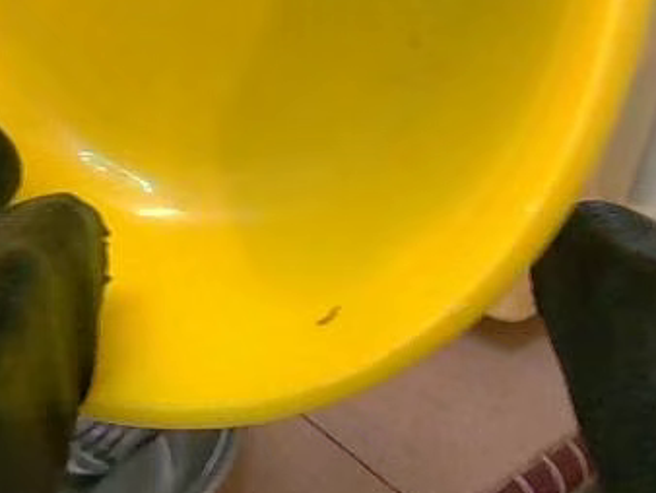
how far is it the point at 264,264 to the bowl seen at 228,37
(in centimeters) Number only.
3.9

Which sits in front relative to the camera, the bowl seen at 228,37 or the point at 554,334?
point at 554,334

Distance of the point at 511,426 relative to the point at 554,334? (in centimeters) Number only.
25.4

